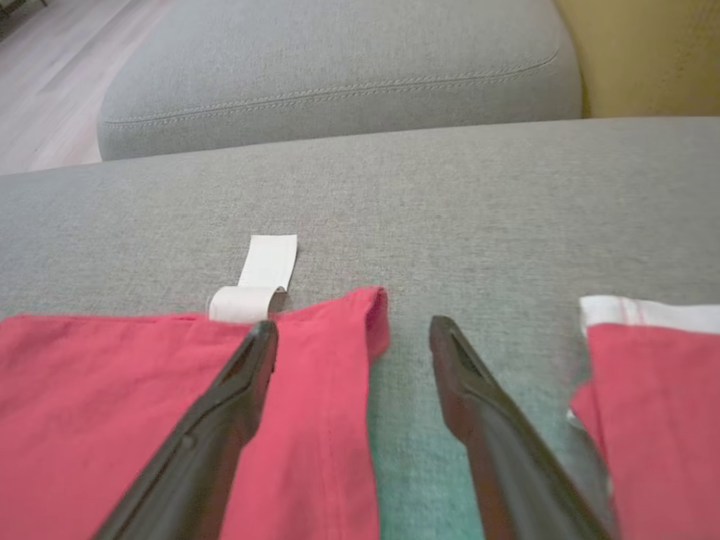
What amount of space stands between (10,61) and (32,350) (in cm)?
238.2

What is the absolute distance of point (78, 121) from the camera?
1188 millimetres

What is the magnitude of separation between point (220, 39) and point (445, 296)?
42.8 cm

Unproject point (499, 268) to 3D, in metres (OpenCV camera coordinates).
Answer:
(0.062, -0.001, 0.169)

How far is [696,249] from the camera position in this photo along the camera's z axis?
0.545 ft

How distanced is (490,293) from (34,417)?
19.7cm

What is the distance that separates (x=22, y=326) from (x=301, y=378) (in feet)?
0.45

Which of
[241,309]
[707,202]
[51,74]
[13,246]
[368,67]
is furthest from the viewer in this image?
[51,74]

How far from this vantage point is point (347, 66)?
1.244 ft

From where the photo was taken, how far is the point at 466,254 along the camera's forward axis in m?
0.18

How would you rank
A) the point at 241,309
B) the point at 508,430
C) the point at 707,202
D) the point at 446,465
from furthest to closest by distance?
the point at 707,202
the point at 241,309
the point at 446,465
the point at 508,430

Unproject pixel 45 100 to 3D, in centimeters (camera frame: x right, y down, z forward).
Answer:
(-114.4, -62.1, 133.9)

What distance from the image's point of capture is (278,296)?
0.17 m

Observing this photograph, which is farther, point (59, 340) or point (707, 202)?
point (707, 202)

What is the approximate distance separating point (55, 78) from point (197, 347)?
1897mm

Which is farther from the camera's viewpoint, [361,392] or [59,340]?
[59,340]

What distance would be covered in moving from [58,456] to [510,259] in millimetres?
202

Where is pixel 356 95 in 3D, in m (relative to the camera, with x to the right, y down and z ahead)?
(-0.004, -0.167, 0.375)

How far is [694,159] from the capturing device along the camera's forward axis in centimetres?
21.3

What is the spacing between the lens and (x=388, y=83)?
1.215 ft

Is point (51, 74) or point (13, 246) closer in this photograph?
point (13, 246)

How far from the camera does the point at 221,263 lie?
0.19m

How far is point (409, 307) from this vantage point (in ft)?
0.53
